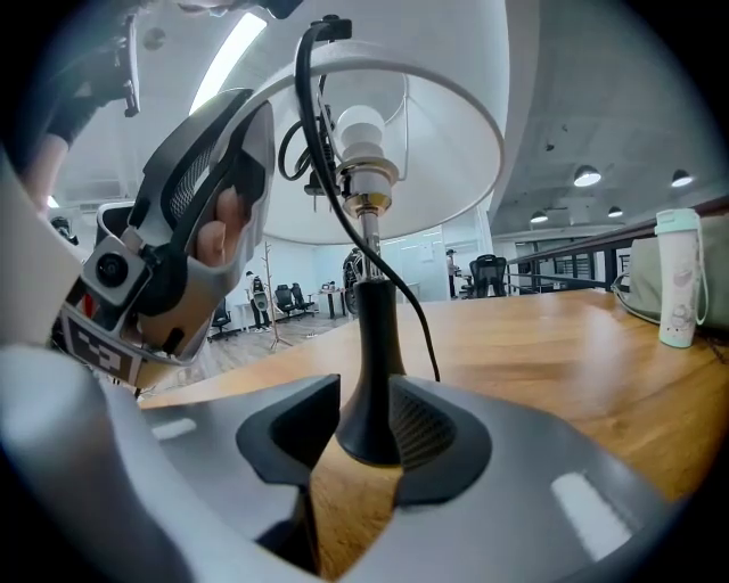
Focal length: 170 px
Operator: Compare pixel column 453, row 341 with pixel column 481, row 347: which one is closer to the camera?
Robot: That would be pixel column 481, row 347.
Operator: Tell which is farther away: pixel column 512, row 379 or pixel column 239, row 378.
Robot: I think pixel column 239, row 378.
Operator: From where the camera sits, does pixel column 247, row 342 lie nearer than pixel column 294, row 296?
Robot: yes
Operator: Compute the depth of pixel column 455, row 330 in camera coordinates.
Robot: 37.4 cm.
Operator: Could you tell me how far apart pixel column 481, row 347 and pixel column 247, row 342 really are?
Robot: That's roughly 381.1 cm.
